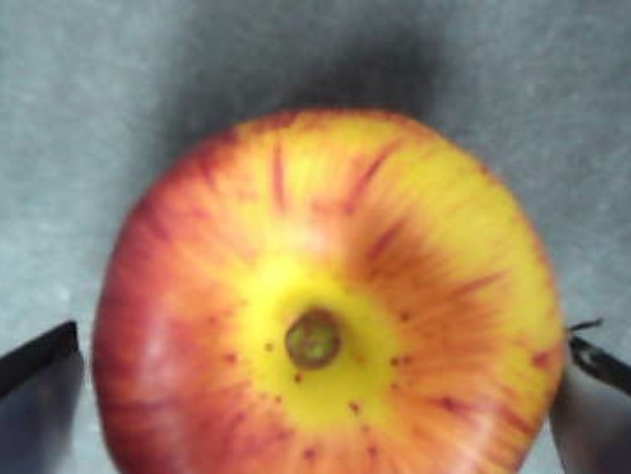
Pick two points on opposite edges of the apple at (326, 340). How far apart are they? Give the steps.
True span ≈ 6.5 cm
Edge pixels: (93, 350), (564, 331)
Apparent span = √((564 - 93)² + (350 - 331)²) = 471 px
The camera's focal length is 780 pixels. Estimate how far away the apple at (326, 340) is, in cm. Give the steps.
Distance from the camera = focal length · true span / apparent span = 780 · 6.5 / 471 = 10.8 cm
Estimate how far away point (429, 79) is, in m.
0.164
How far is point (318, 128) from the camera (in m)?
0.108
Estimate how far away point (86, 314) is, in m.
0.167
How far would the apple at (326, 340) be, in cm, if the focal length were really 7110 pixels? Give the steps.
Distance from the camera = focal length · true span / apparent span = 7110 · 6.5 / 471 = 98.1 cm
